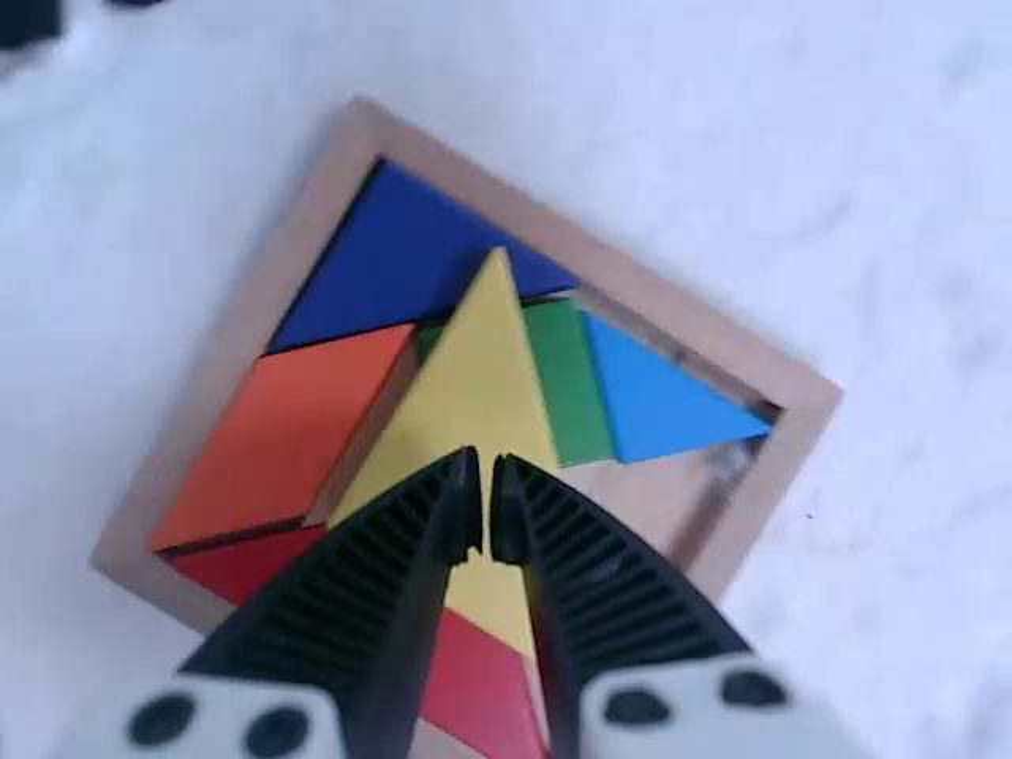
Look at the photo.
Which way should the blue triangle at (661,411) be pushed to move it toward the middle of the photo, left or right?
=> left
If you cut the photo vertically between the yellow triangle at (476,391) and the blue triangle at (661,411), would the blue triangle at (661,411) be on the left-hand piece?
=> no
